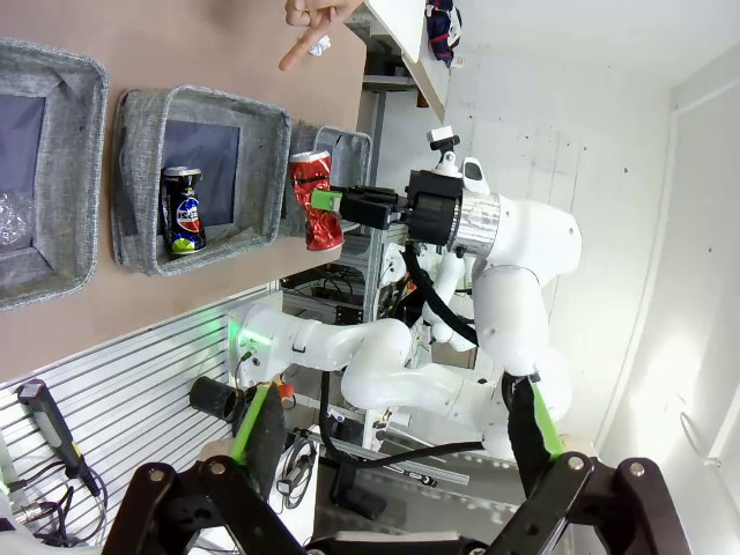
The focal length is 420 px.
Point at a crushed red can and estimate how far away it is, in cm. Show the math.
Position in the image: (309, 168)
Endpoints: (308, 153), (323, 250)
Span in pixels = √((323 - 308)² + (250 - 153)²) = 98 px
True span ≈ 12.4 cm
Distance from the camera = focal length × true span / span in pixels = 420 × 12.4 / 98 = 53.1 cm
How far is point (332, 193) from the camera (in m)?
0.49
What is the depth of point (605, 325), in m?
3.17
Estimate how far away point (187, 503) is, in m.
0.09
